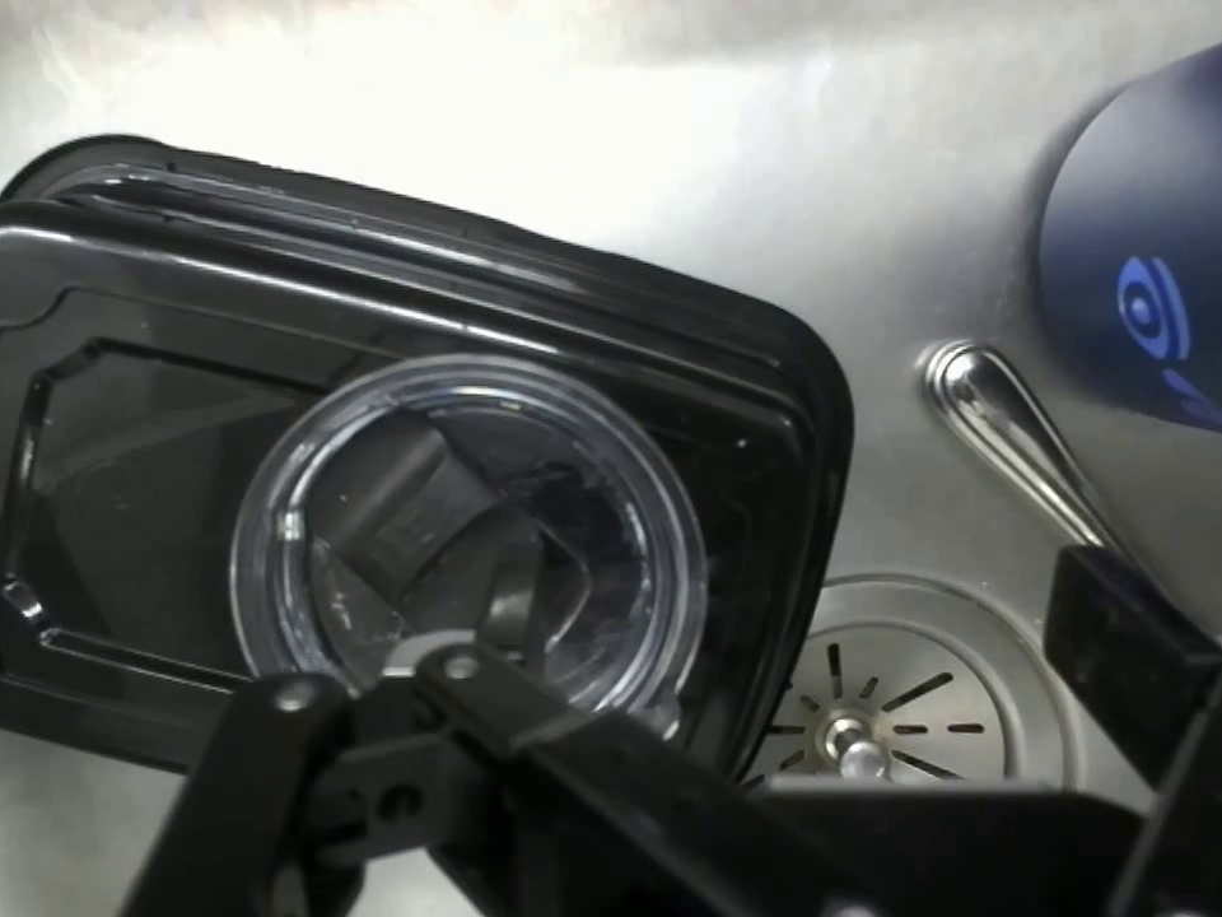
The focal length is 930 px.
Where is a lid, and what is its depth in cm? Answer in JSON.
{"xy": [469, 504], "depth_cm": 18.4}
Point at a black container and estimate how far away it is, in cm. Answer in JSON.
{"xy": [186, 284], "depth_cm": 18.0}
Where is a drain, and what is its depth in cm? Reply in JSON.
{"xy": [915, 704], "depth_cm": 25.2}
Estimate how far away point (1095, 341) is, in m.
0.210
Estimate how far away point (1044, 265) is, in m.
0.227
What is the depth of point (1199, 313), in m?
0.167
